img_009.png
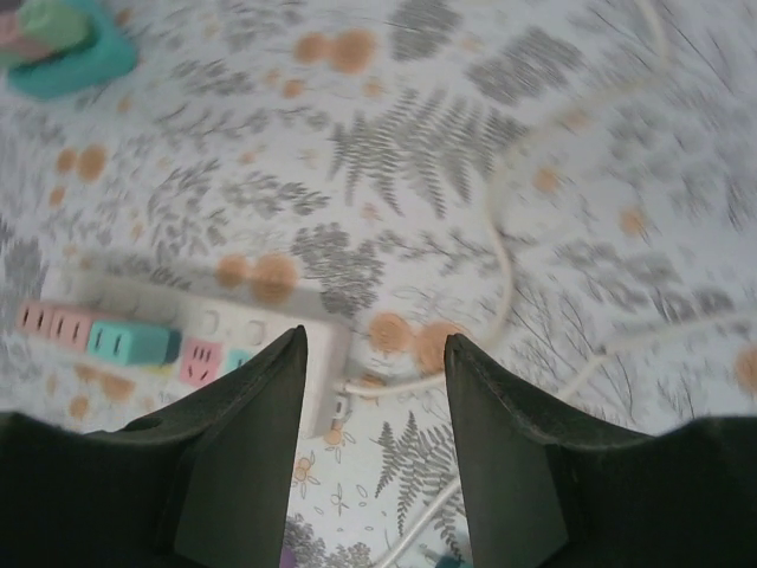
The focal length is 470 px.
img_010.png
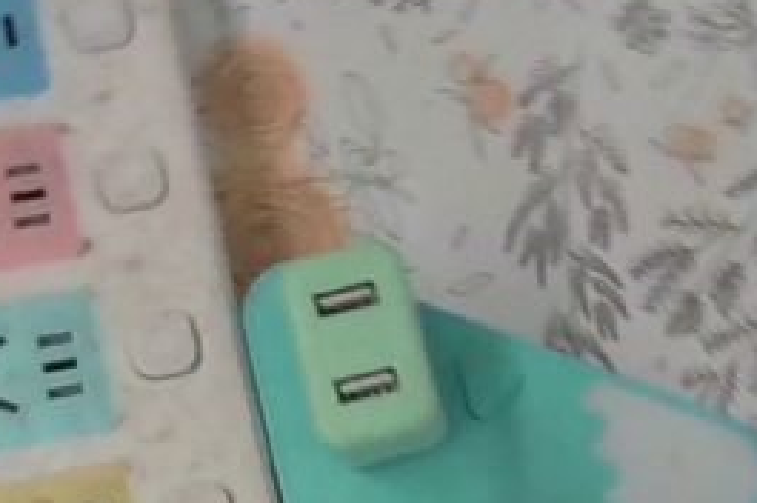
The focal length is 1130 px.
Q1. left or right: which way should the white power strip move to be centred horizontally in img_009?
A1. right

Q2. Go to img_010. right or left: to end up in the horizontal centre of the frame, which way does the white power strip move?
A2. right

